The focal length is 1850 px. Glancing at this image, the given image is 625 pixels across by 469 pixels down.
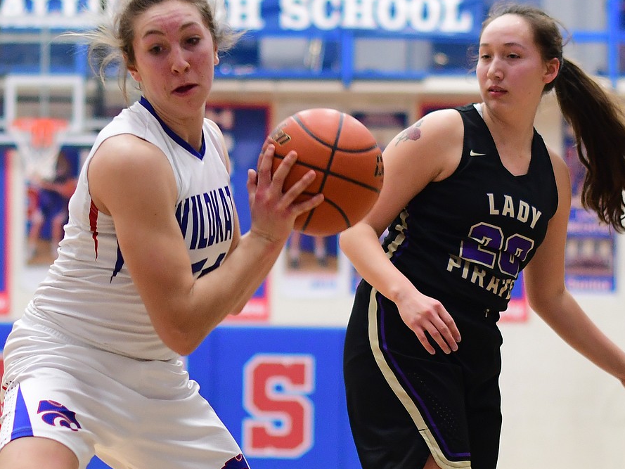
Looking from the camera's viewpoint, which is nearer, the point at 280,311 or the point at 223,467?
the point at 223,467

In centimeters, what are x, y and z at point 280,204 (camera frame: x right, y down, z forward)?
(-8, -7, 451)

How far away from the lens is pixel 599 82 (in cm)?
627

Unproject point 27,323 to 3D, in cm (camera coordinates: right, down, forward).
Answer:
(-78, 24, 502)

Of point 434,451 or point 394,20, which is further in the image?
point 394,20

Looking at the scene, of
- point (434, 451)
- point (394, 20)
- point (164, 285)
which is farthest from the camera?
point (394, 20)

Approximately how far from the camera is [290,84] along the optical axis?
16661 millimetres

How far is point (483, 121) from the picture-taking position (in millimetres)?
5600

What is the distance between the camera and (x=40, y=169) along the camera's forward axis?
51.3 ft

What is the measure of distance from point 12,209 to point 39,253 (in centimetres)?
49

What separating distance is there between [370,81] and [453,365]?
11.3m

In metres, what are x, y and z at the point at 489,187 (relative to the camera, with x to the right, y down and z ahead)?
(0.52, -0.14, 5.39)

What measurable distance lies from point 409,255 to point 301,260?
1154 cm

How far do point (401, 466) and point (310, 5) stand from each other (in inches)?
453

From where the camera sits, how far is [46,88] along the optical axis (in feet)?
52.2

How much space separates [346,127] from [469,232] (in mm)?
588

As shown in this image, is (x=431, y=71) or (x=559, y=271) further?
(x=431, y=71)

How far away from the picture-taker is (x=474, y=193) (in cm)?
537

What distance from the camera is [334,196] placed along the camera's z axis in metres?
4.82

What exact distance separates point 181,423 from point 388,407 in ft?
2.15

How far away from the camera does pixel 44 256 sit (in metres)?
17.0

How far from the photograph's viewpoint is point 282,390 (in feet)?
45.6

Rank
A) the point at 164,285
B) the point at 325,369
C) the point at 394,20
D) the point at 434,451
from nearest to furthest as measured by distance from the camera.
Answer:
the point at 164,285 < the point at 434,451 < the point at 325,369 < the point at 394,20
